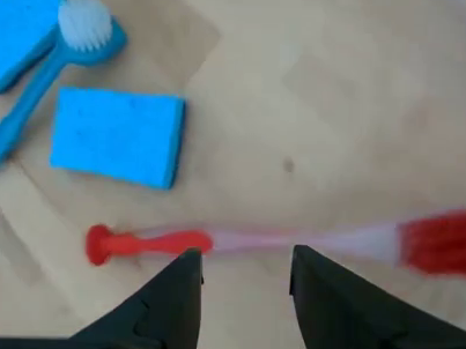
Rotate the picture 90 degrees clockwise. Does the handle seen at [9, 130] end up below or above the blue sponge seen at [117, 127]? above
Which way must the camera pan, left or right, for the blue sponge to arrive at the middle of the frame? left
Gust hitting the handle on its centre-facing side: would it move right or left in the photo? left
